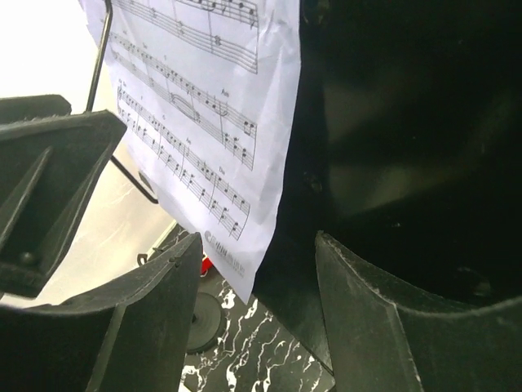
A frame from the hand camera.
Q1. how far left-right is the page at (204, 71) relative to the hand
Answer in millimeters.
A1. 24 to the left

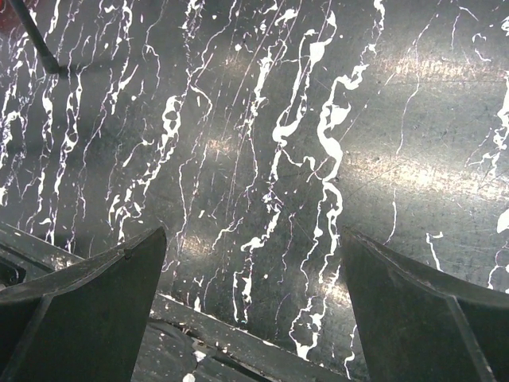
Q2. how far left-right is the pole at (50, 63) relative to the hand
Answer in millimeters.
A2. 265 to the left

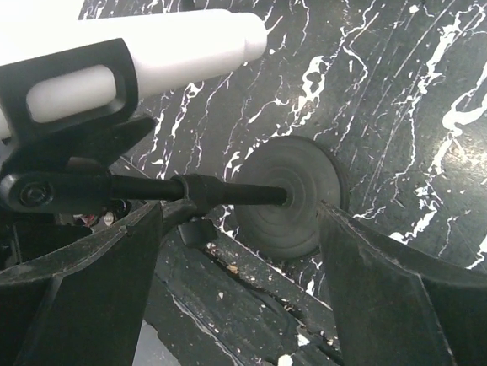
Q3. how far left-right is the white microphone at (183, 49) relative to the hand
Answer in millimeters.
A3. 22 to the left

